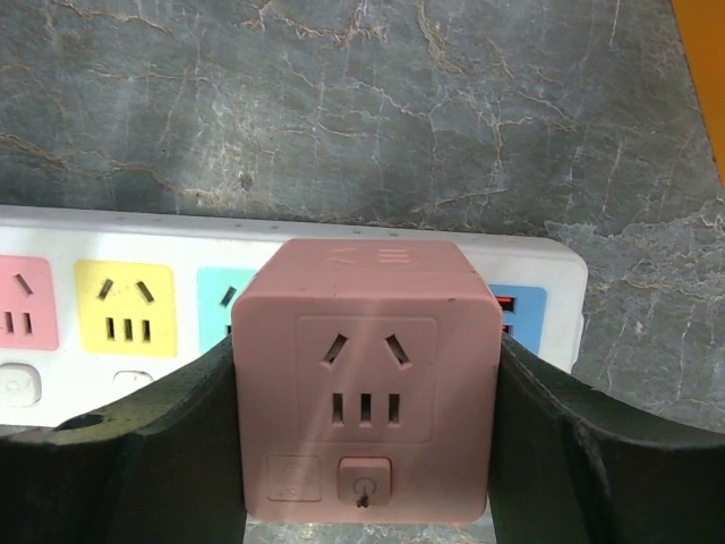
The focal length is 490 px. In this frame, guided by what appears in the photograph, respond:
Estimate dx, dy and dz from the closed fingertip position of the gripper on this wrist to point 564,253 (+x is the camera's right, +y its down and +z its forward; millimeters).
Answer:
(66, -24, 13)

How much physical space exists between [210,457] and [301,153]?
0.390 ft

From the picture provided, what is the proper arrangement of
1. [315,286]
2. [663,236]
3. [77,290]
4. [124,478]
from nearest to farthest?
1. [124,478]
2. [315,286]
3. [77,290]
4. [663,236]

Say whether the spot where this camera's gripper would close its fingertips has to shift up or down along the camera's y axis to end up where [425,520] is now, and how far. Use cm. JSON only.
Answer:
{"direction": "down", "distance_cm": 4.1}

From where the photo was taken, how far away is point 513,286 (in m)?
0.162

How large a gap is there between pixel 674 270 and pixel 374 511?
0.154 m

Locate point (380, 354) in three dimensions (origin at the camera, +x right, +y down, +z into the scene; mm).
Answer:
(4, 18, 105)

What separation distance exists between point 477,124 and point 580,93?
3.8 centimetres

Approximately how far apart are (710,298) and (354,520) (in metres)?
0.169

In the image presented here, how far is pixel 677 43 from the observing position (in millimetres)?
169

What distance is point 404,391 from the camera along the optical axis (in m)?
0.107

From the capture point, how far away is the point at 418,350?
4.11 inches

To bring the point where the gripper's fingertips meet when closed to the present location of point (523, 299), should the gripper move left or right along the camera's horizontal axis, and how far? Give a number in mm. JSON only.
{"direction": "right", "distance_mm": 52}

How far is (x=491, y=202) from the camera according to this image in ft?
0.607

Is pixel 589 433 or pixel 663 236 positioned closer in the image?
pixel 589 433

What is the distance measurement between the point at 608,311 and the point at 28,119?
234mm

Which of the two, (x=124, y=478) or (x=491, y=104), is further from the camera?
(x=491, y=104)

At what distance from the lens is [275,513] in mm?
113

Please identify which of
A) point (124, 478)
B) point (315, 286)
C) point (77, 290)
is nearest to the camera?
point (124, 478)

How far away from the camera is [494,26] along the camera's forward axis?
169mm

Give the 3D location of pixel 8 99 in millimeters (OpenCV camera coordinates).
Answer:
(-129, -63, 180)

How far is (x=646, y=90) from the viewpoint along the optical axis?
173 millimetres

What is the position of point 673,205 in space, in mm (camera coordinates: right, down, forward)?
(119, -25, 183)

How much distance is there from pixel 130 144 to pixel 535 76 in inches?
5.90

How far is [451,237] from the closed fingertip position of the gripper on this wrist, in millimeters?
51

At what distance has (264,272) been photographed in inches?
4.60

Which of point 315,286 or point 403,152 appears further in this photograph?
point 403,152
